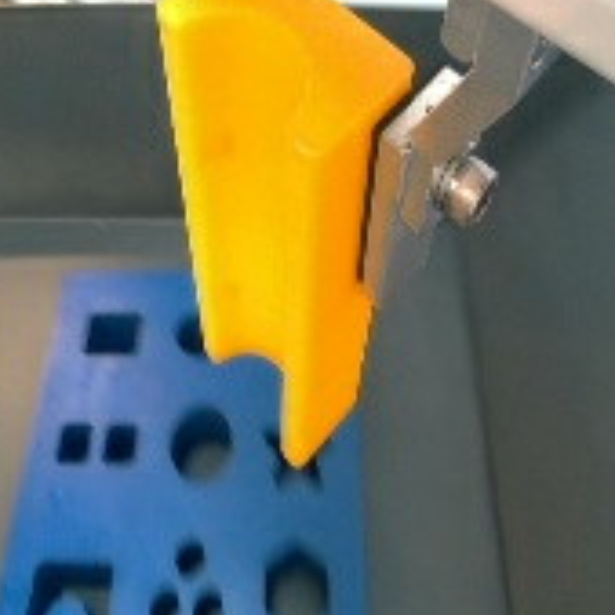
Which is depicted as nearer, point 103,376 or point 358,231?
point 358,231

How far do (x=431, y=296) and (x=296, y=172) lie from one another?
1.340ft

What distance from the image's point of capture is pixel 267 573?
1.183ft

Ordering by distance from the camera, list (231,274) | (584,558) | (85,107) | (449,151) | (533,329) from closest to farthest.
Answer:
(449,151), (231,274), (584,558), (533,329), (85,107)

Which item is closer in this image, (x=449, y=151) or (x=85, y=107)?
(x=449, y=151)

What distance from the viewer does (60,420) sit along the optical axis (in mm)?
393

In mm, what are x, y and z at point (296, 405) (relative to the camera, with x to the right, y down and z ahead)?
(-3, 21, 160)

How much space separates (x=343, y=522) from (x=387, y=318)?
0.164 metres

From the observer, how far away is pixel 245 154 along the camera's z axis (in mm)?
139

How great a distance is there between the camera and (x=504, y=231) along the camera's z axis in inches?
19.13

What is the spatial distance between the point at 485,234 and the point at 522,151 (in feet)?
0.201

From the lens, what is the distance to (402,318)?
49.2 centimetres

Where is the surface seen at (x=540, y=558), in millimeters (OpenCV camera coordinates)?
(154, 125, 383)

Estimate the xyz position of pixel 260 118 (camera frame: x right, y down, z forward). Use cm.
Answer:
(-1.1, -3.3, 13.1)

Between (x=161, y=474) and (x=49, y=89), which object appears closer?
(x=161, y=474)

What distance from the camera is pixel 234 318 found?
0.580 feet

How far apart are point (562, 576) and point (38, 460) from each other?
35.0 cm

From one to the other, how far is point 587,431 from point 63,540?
0.347m

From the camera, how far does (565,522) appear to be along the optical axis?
0.378 m

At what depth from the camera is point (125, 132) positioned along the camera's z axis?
1.579ft

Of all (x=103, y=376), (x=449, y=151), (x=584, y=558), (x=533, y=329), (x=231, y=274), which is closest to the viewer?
(x=449, y=151)

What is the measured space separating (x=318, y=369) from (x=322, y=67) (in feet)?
0.210

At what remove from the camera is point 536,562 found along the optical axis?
38.4 cm
